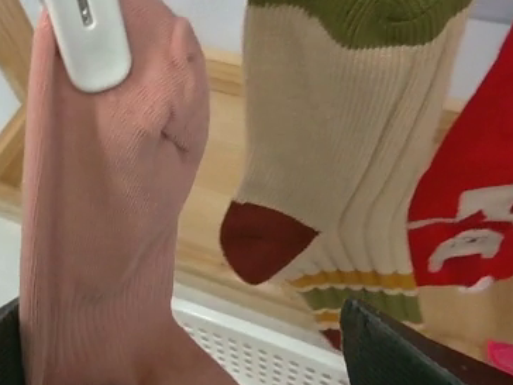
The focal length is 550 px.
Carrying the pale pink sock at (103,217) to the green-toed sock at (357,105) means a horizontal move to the right in the frame.
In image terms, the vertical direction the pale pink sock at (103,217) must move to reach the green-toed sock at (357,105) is up.
